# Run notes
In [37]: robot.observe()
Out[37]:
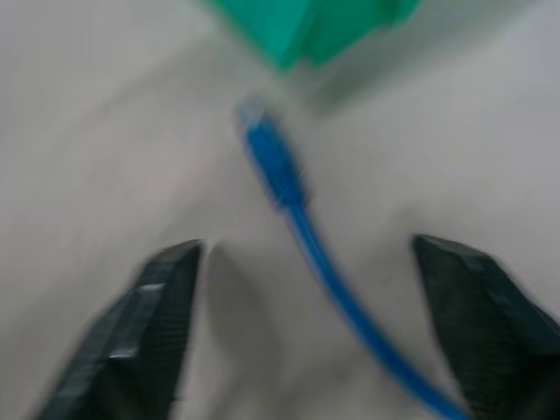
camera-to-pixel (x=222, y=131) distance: 4.9 inches
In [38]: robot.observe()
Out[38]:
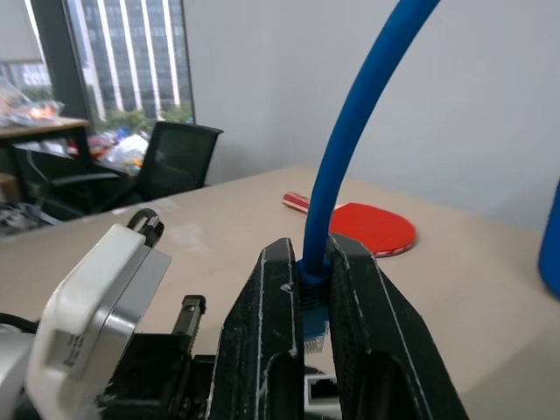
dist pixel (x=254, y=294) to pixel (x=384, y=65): 2.0 inches
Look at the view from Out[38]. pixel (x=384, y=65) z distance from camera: 2.5 inches
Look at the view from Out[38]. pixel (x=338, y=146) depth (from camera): 2.7 inches
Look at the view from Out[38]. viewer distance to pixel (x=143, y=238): 5.1 inches
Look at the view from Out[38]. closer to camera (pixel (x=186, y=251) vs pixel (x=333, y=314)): Pixel (x=333, y=314)
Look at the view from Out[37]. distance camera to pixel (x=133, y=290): 2.8 inches
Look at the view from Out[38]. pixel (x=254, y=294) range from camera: 2.8 inches
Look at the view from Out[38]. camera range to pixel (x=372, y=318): 2.5 inches
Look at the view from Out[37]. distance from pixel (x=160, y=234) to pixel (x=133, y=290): 1.7 inches
